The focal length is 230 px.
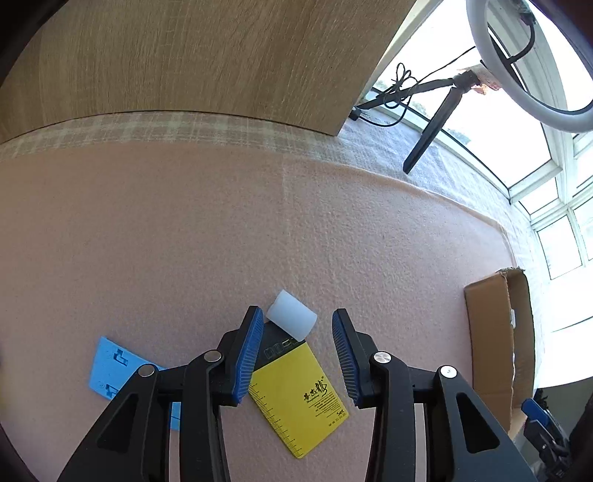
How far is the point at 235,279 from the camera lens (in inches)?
5.67

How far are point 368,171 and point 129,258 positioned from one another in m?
0.24

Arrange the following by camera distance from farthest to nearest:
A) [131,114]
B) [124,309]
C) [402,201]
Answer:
[402,201], [131,114], [124,309]

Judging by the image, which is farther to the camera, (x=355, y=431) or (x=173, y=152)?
(x=173, y=152)

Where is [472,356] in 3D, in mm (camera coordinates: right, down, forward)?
(225, 134, 208)

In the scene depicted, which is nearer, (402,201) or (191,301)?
(191,301)

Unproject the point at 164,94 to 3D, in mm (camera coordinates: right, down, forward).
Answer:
(-132, -156, 156)

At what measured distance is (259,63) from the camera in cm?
15.6

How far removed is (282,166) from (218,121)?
3.38 inches

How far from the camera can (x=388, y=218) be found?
22.3cm

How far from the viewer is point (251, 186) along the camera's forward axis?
17.5 centimetres

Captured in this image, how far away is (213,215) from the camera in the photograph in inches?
6.07

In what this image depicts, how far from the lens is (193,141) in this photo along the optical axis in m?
0.17

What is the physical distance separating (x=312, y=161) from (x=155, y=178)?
14.3cm

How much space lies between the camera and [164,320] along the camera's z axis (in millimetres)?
117

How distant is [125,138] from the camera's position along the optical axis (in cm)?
14.6

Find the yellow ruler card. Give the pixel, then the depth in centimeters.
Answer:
(300, 393), 13.0 centimeters

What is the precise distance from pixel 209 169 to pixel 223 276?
0.292 feet
